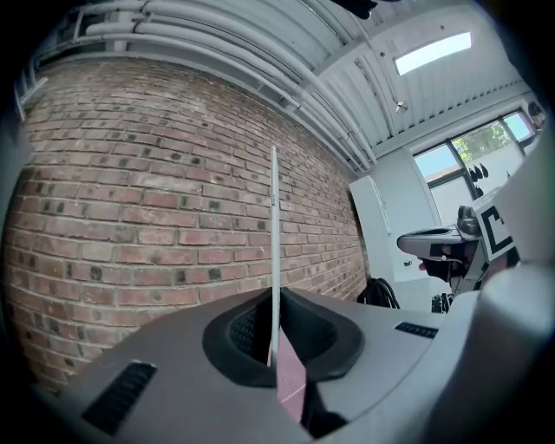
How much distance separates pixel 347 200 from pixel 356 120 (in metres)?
1.353

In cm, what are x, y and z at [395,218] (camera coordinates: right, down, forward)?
(190.9, -6.4, 166.4)

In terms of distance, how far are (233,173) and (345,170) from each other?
1.869 m

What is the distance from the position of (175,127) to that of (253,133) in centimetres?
43.5

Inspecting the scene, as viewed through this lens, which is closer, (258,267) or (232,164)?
(258,267)

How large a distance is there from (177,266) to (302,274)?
53.0 cm

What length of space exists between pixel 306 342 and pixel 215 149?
2.162 ft

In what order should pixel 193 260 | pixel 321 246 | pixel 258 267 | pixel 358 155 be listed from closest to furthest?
pixel 193 260 → pixel 258 267 → pixel 321 246 → pixel 358 155

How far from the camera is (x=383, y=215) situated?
44.93 inches

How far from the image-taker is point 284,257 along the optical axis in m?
0.578

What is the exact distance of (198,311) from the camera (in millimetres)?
65

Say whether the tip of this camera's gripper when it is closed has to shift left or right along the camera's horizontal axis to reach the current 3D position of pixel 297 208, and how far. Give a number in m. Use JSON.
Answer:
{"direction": "right", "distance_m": 0.116}

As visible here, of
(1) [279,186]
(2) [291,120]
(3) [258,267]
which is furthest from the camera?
(2) [291,120]

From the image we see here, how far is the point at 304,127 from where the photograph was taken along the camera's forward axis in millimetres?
1295

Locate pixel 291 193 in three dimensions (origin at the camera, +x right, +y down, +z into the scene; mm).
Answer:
(90, -170, 747)

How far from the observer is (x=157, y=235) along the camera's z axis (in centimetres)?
30.3

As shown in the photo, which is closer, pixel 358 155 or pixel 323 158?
pixel 323 158

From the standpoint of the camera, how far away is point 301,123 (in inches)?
48.98

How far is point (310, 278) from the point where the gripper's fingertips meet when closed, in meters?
0.614

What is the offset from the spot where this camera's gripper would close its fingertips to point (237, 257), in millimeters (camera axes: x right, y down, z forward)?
(-146, 68, 335)

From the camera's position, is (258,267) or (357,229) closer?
(258,267)

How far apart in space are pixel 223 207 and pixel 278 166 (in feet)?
1.489

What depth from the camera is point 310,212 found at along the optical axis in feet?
2.665

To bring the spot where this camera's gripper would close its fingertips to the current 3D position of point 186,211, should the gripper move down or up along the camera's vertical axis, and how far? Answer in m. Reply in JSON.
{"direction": "up", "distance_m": 0.092}

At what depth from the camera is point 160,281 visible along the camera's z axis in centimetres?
27.6

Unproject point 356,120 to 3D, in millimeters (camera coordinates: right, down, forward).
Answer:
(1206, -1545, 1476)

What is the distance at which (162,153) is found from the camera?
35.3 cm
